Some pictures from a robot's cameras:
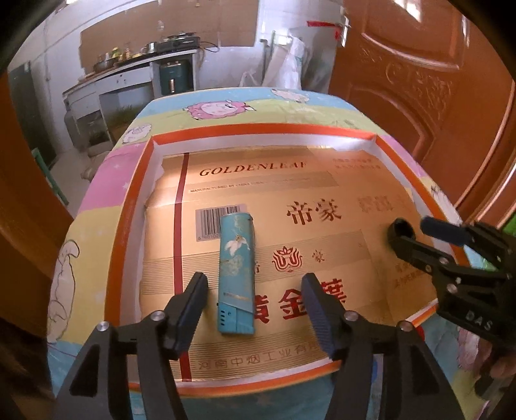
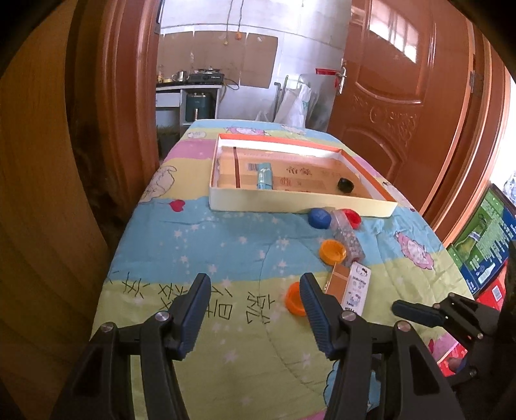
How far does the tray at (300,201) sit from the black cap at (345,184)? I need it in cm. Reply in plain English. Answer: Between the black cap at (345,184) and the tray at (300,201), the distance is 13.3 centimetres.
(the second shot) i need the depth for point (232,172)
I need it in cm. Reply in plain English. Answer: Point (232,172) is at a depth of 31.2 centimetres.
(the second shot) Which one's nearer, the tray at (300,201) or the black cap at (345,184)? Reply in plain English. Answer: Of the tray at (300,201) and the black cap at (345,184), the lower depth value goes to the tray.
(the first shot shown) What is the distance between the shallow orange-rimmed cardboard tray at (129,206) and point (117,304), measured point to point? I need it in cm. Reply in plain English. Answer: A string stretched from the shallow orange-rimmed cardboard tray at (129,206) to point (117,304) would measure 7.5 centimetres.
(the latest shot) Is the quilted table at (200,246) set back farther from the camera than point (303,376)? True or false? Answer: true
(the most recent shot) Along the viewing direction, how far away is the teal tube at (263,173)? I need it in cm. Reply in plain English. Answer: In camera coordinates, the teal tube at (263,173) has a depth of 29.6 centimetres.
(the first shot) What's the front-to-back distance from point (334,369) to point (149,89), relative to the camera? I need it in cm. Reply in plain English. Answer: Measured from the camera, point (149,89) sits behind point (334,369) by 113.0 centimetres.
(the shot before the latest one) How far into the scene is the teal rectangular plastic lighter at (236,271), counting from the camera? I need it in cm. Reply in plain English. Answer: Along the camera's viewing axis, the teal rectangular plastic lighter at (236,271) is 11.7 centimetres out.
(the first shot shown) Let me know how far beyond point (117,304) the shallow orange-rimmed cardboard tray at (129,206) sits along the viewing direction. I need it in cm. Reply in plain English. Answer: Along the optical axis, the shallow orange-rimmed cardboard tray at (129,206) is offset behind point (117,304) by 4.0 centimetres.
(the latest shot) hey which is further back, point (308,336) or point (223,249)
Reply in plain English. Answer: Between point (308,336) and point (223,249), the one lying at greater depth is point (223,249).
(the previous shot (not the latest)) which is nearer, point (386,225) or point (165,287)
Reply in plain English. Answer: Comparing how far point (386,225) and point (165,287) are from the camera, the nearer is point (165,287).
